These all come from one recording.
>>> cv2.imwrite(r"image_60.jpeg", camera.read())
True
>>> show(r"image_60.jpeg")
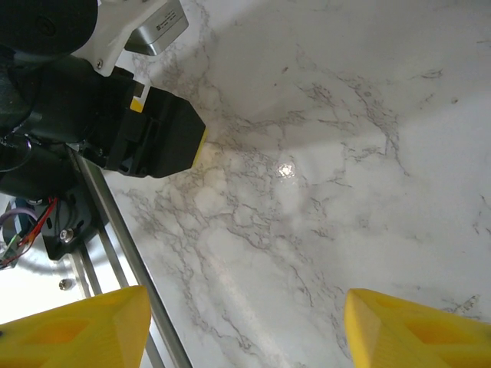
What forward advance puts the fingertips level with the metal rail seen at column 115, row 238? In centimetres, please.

approx. 17.8 centimeters

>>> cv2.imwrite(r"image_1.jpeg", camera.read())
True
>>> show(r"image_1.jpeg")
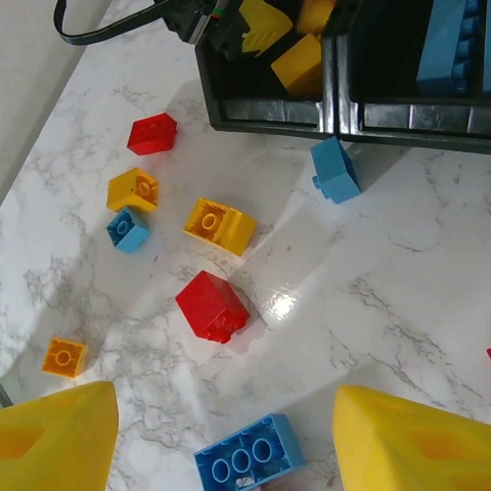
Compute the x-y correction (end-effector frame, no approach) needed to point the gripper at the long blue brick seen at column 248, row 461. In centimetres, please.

right by 1.4 centimeters, down by 15.0 centimeters

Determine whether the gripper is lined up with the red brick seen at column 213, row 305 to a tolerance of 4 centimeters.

no

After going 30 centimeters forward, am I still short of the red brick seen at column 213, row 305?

no

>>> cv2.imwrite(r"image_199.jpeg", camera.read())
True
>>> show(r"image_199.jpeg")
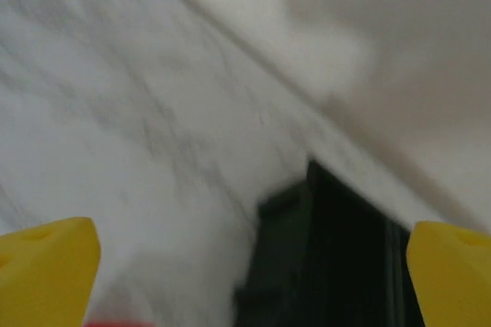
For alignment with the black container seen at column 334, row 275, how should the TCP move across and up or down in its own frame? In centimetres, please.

right by 8.7 centimeters, down by 26.0 centimeters

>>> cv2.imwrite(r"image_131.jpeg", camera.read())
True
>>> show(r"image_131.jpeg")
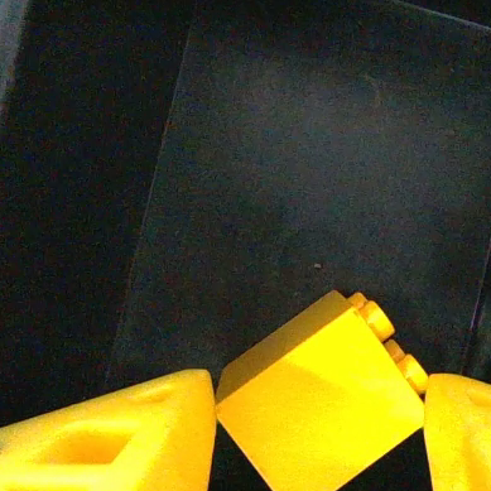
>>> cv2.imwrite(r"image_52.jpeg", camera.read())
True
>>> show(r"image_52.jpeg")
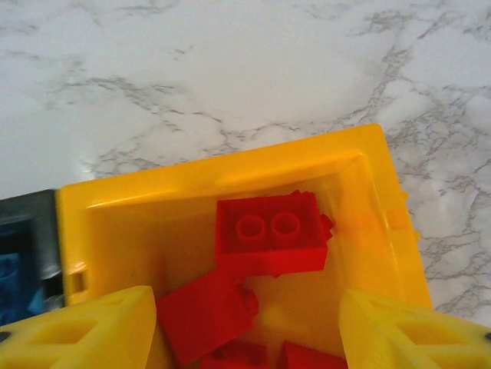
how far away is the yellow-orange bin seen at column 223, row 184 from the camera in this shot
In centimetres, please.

approx. 11.0 centimeters

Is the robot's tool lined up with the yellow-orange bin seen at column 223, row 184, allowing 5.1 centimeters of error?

yes

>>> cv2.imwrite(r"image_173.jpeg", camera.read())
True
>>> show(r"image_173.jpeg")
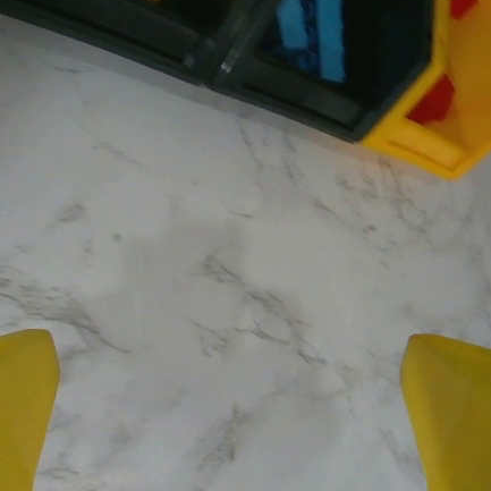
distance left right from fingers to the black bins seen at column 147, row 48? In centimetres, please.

left by 4.0 centimeters

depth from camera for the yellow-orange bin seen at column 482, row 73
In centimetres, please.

approx. 34.6 centimeters

